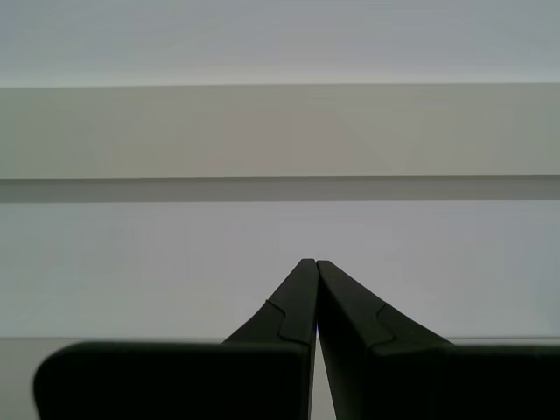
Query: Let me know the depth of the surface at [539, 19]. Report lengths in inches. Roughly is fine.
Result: 16
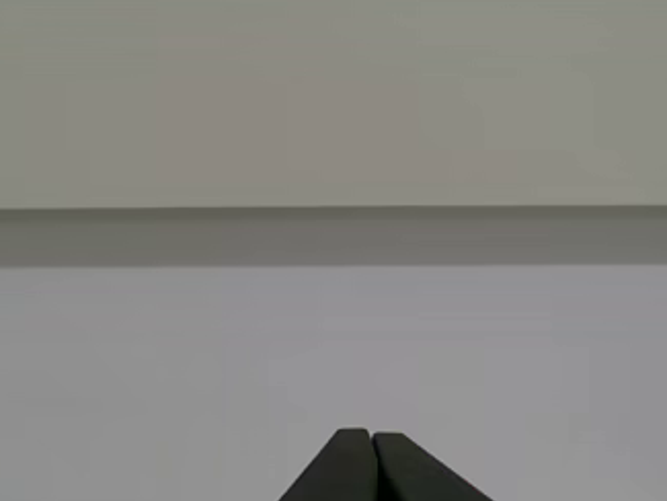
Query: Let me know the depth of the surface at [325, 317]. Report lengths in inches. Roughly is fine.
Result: 21
